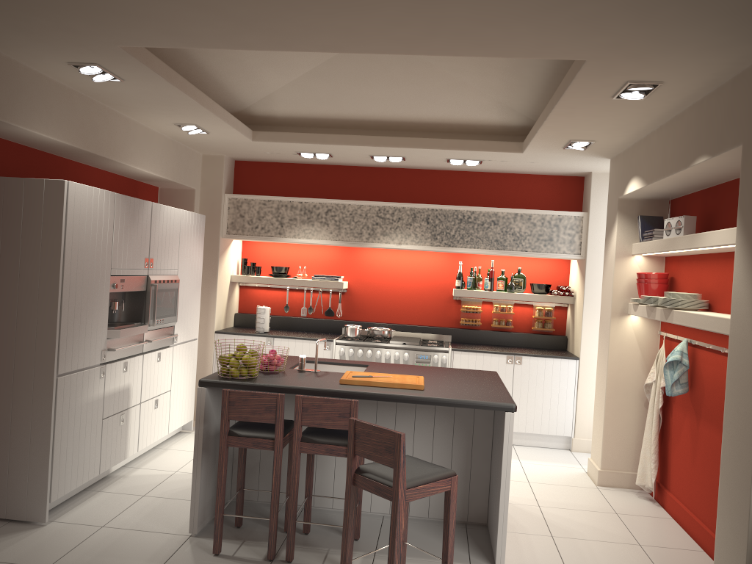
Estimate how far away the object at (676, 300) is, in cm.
481.8
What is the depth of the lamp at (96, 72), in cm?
430.8
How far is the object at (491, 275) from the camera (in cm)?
765.3
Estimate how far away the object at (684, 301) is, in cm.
481.9
